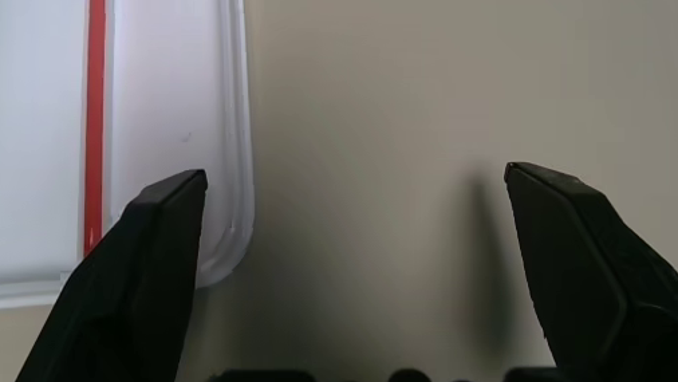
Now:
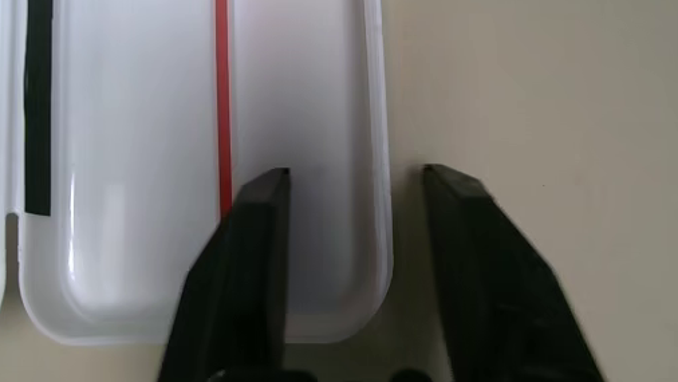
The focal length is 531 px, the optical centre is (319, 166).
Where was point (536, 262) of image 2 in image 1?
on the gripper
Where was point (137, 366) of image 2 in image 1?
out of view
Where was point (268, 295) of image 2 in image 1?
on the gripper
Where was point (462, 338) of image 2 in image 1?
on the gripper
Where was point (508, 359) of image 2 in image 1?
on the gripper
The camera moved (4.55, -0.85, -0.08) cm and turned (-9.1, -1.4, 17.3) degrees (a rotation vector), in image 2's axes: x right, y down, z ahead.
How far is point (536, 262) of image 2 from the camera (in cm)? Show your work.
Same point in image 1: it moves with the camera, so can't triangulate
Depth ~ 8.2 cm
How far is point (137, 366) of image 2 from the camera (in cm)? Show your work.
Same point in image 1: out of view, so can't triangulate
Depth ~ 12.5 cm
